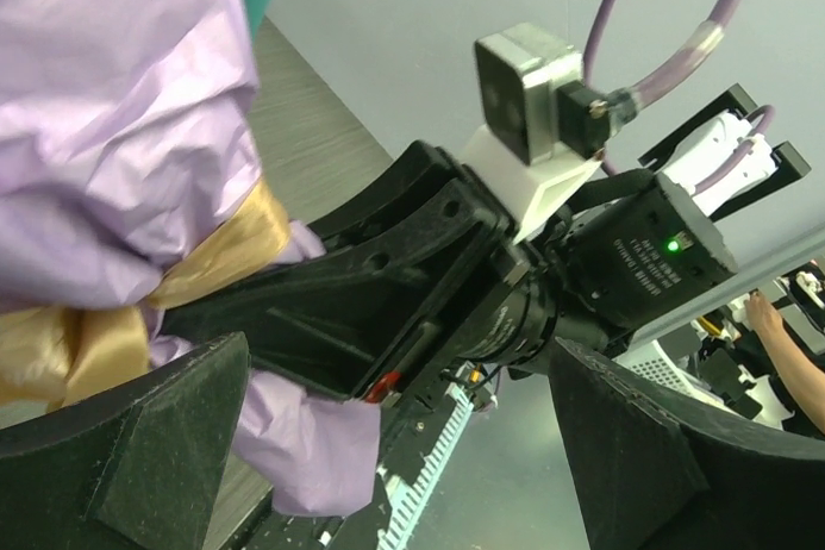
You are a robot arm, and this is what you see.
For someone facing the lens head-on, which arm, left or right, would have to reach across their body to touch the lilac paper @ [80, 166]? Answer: Left.
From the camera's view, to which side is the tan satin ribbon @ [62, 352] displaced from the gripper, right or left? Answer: Left.
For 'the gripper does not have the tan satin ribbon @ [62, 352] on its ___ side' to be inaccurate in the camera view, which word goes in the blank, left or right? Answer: Left.
